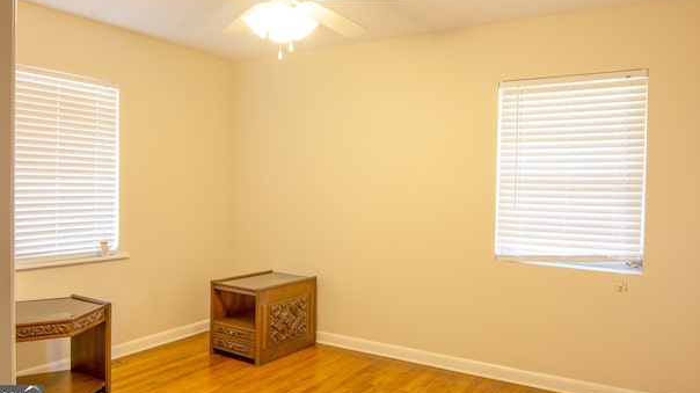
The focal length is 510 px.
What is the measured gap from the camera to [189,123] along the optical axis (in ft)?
14.9

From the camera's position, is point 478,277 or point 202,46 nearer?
point 478,277

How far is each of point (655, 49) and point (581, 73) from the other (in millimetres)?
434

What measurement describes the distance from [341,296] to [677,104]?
282cm

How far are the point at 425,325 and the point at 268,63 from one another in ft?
9.02

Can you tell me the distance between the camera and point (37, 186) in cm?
344

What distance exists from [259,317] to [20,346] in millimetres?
1559

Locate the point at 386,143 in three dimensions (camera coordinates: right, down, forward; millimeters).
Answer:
(297, -433, 4121)

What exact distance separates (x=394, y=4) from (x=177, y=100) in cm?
217

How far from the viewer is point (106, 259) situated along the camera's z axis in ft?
12.7

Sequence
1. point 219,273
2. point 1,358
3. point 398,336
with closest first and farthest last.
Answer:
point 1,358 < point 398,336 < point 219,273

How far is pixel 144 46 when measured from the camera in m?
4.14

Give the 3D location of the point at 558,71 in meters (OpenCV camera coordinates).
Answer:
(1.41, -0.85, 3.43)

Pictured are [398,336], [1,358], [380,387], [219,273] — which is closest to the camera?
[1,358]

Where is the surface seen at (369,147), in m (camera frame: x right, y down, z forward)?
(0.16, -0.40, 4.21)

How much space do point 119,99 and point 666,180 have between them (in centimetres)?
390

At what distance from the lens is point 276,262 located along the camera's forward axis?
4728 mm

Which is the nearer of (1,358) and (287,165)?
(1,358)

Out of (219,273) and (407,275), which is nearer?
(407,275)

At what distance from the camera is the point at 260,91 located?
190 inches

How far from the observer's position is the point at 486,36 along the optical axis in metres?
3.67

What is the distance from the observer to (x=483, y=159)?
3.69 meters

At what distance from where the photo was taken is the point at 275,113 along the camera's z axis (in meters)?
4.73
